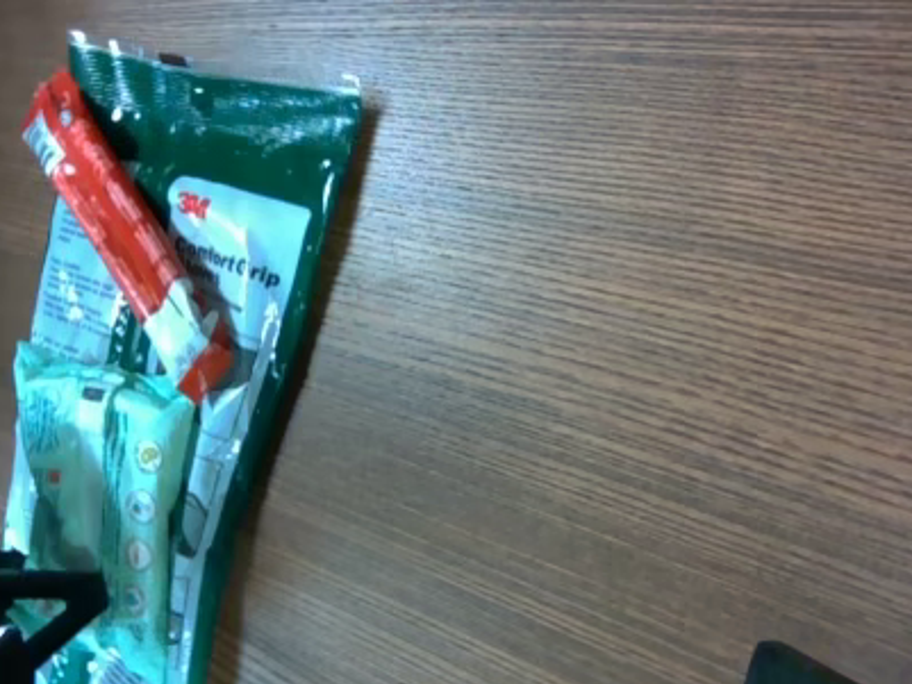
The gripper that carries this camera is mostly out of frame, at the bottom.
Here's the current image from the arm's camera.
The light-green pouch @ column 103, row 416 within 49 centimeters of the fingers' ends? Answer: yes
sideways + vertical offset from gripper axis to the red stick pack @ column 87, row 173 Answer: left 11.5 centimeters, then up 3.6 centimeters
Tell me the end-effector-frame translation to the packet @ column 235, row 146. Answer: left 5.5 centimeters, then up 4.7 centimeters, then forward 20.6 centimeters
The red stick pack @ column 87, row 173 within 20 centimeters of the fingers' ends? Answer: no
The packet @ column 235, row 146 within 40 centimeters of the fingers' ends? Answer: yes
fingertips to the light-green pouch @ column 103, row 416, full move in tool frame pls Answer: left 10.3 centimeters, then down 4.2 centimeters, then forward 16.6 centimeters
